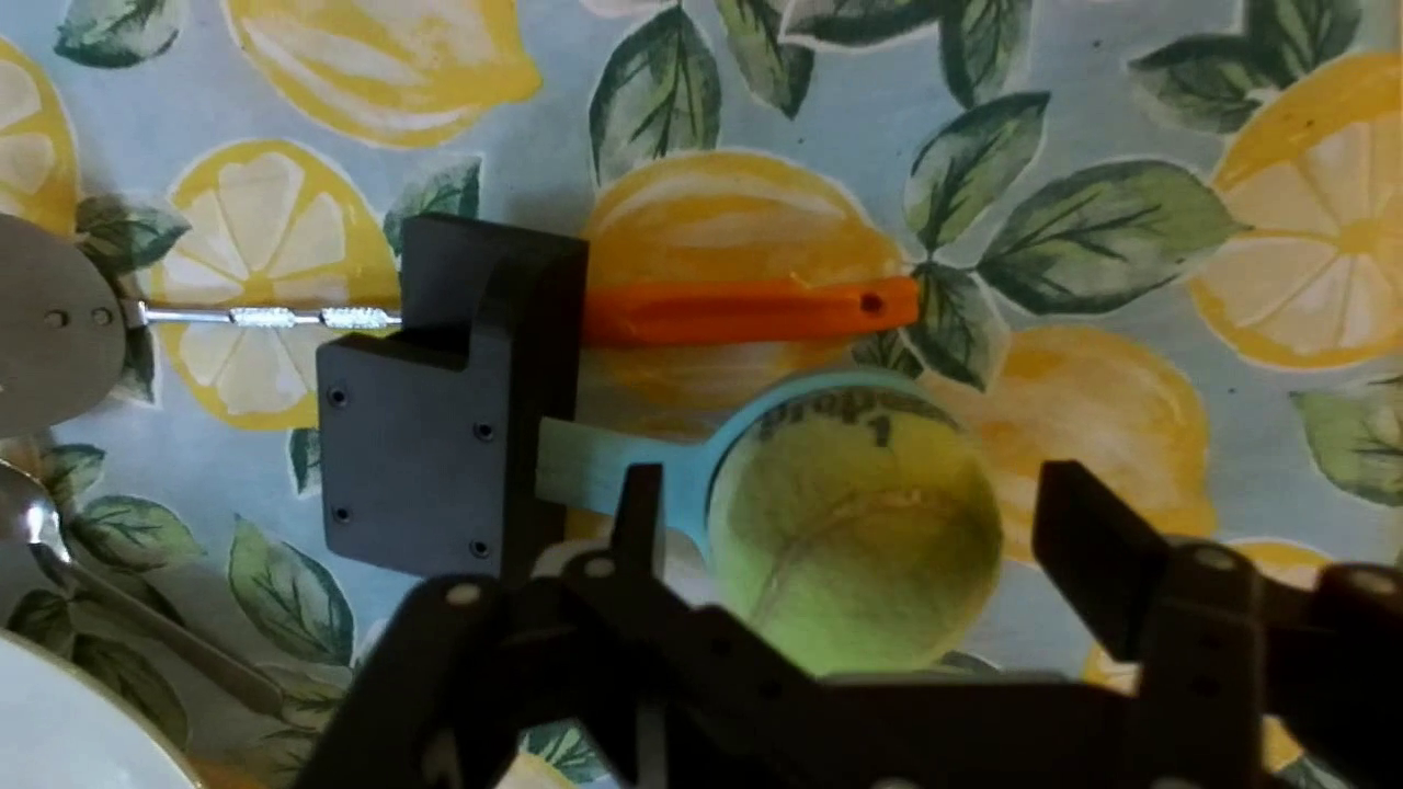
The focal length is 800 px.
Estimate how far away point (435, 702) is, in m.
0.091
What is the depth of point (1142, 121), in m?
0.194
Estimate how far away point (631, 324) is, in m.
0.205
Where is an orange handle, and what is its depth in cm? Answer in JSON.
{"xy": [650, 313], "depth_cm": 20.4}
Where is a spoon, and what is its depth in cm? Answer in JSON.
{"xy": [26, 502], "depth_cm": 24.1}
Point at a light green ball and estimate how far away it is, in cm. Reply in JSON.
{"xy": [855, 511], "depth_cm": 15.8}
